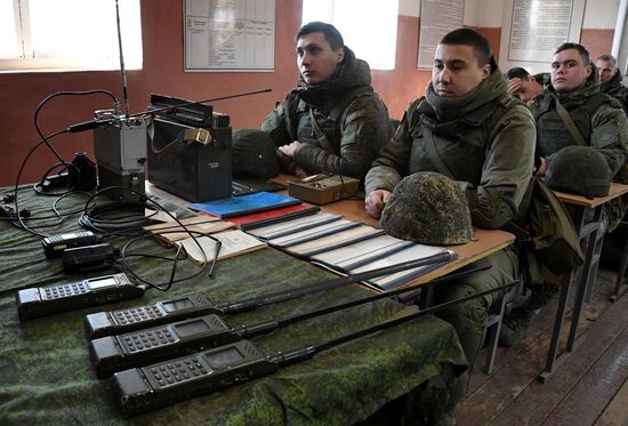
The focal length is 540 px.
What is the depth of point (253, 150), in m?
2.053
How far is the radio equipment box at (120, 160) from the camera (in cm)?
161.5
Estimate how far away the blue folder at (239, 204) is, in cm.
169.3
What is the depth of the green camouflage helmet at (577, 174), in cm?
216.8
